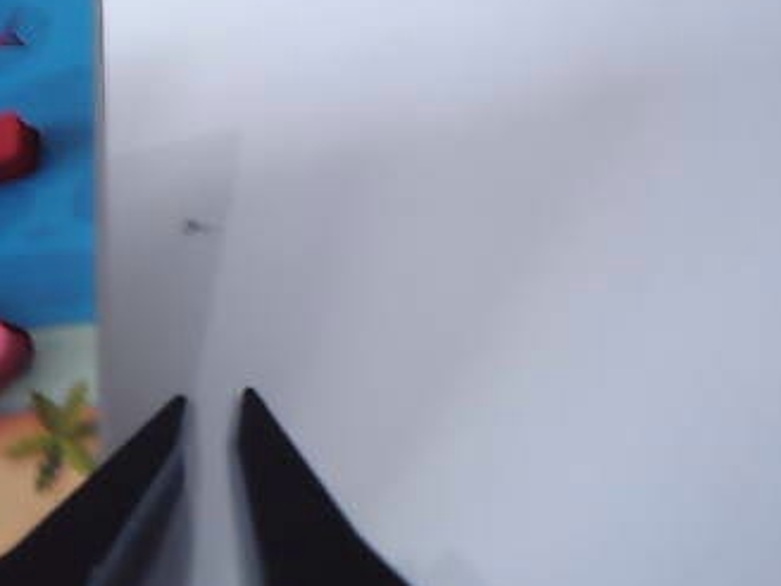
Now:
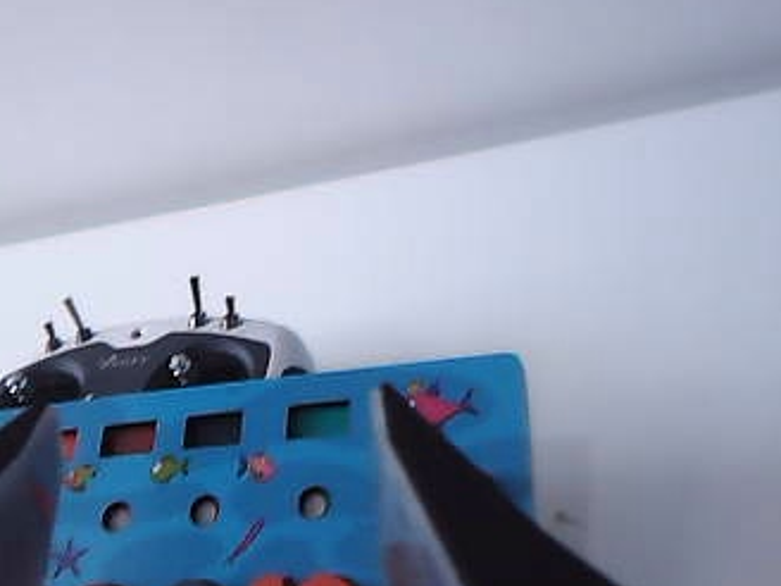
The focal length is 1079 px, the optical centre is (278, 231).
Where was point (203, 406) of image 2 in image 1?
out of view
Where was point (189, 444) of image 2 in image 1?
out of view
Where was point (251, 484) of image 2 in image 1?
out of view
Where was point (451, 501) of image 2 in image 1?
on the gripper
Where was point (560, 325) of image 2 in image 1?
[227, 9]
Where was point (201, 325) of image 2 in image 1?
out of view
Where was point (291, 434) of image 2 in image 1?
out of view
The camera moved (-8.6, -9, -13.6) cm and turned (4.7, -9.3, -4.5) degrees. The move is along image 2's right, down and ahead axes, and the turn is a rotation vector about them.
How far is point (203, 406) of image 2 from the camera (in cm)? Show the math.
Match in image 1: out of view, so can't triangulate
Depth ≈ 44.1 cm
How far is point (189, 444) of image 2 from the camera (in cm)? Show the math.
Match in image 1: out of view, so can't triangulate
Depth ≈ 43.4 cm
